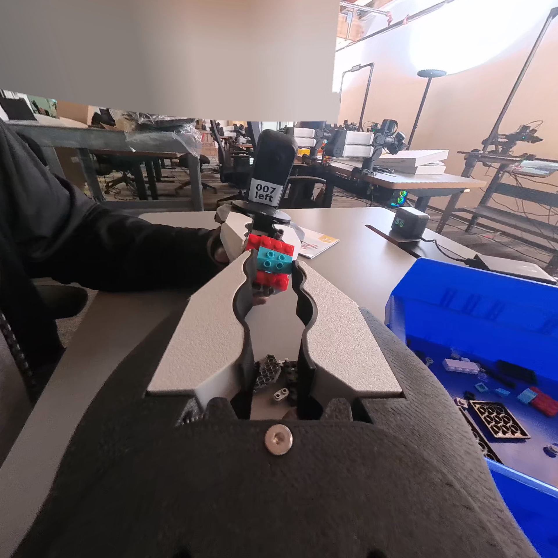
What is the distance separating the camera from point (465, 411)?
0.221 m

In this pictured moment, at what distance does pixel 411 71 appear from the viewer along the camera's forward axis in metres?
3.931

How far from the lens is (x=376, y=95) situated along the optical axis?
15.103 feet

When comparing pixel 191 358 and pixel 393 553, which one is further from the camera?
pixel 191 358

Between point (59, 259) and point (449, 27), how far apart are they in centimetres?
543.3

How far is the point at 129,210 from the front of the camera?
2.088m

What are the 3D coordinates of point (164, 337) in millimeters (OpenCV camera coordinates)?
(-38, 20, 79)

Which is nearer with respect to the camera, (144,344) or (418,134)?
(144,344)

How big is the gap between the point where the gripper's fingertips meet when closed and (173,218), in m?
0.534

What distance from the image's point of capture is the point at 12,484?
0.528ft

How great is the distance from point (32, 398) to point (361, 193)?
1519mm

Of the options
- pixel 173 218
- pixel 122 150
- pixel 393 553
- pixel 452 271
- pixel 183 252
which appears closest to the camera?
pixel 393 553

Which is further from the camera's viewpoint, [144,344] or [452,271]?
[452,271]

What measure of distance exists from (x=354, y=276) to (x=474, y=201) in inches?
160.53

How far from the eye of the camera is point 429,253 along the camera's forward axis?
0.523 m

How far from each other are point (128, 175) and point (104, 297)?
3927 millimetres

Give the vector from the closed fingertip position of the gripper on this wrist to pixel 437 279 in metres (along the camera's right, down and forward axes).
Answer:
(0.183, 0.016, 0.115)

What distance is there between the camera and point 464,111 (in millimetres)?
3337

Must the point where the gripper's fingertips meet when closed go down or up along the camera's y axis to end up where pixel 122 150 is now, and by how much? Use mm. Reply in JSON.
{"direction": "up", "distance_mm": 821}

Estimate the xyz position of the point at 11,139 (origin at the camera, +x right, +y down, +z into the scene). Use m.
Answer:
(-0.304, -0.158, 0.266)

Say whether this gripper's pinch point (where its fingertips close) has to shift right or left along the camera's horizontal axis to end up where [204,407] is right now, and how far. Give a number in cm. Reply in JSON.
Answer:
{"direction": "left", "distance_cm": 1.9}

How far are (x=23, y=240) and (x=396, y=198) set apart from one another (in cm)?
144.4

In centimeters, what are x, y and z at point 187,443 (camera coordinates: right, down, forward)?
(-1.9, 3.5, 4.9)

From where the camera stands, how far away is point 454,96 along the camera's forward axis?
341.9 centimetres

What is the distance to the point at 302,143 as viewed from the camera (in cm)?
174.3

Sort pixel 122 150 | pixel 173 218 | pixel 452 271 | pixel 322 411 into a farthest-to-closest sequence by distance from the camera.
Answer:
pixel 122 150 > pixel 173 218 > pixel 452 271 > pixel 322 411

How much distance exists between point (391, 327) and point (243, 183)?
10.741ft
